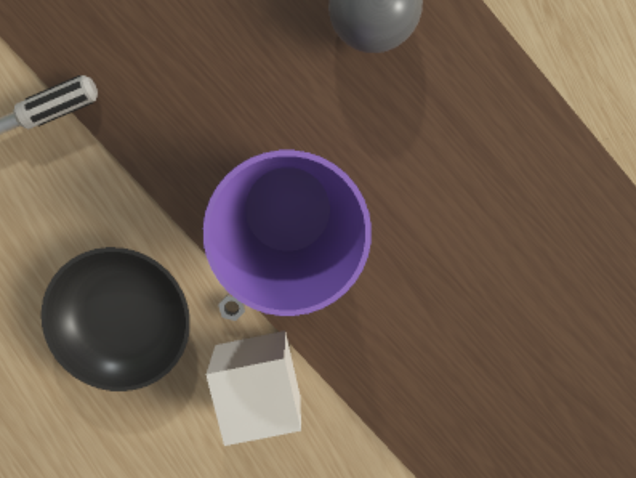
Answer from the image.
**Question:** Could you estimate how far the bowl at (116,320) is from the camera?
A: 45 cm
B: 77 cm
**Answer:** A: 45 cm

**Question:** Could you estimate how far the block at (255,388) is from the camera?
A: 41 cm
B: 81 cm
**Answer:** A: 41 cm

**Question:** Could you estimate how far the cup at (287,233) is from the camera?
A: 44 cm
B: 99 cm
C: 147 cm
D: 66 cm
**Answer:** A: 44 cm

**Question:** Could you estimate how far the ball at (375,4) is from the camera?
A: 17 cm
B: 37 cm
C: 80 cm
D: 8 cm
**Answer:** B: 37 cm

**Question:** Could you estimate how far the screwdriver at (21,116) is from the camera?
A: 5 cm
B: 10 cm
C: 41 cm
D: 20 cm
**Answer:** C: 41 cm

